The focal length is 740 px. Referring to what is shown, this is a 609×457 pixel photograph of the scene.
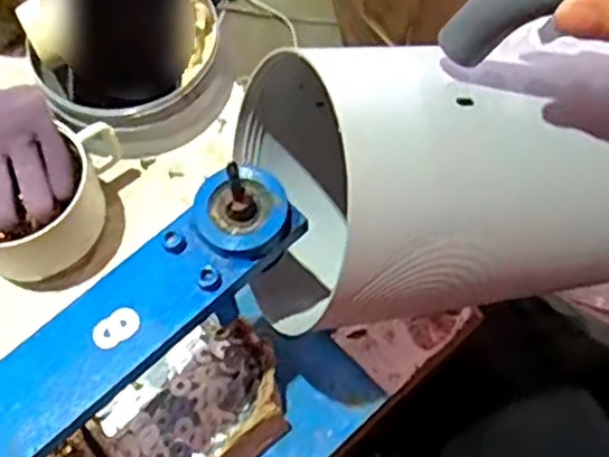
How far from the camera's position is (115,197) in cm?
59.6

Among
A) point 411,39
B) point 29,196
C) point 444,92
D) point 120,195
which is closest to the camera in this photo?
point 444,92

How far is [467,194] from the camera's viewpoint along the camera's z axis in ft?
1.180

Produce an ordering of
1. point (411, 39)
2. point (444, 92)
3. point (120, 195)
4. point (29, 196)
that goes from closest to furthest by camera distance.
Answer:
point (444, 92) < point (29, 196) < point (120, 195) < point (411, 39)

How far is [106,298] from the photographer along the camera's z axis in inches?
14.82

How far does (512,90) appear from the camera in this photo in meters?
0.384

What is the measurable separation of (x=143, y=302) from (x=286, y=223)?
84 millimetres

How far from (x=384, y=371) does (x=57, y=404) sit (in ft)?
0.849

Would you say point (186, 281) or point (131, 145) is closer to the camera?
point (186, 281)

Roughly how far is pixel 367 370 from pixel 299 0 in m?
1.202

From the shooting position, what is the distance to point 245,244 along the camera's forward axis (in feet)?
1.238

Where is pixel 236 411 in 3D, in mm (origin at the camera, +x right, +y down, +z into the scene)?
(-45, 121, 488)

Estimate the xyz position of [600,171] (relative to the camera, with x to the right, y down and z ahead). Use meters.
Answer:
(0.156, -0.030, 0.392)

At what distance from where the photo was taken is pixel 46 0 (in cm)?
56.5

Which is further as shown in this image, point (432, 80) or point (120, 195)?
point (120, 195)

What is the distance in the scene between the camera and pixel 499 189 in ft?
1.210

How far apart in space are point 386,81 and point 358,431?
25.6 cm

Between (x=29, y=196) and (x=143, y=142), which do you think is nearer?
(x=29, y=196)

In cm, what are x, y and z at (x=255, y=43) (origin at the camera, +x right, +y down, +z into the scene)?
(-9.9, -37.8, 150.1)

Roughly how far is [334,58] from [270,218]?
0.087 meters

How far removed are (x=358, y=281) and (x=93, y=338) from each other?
0.135 metres

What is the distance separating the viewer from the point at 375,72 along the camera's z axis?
1.207ft

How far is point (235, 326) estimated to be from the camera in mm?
506
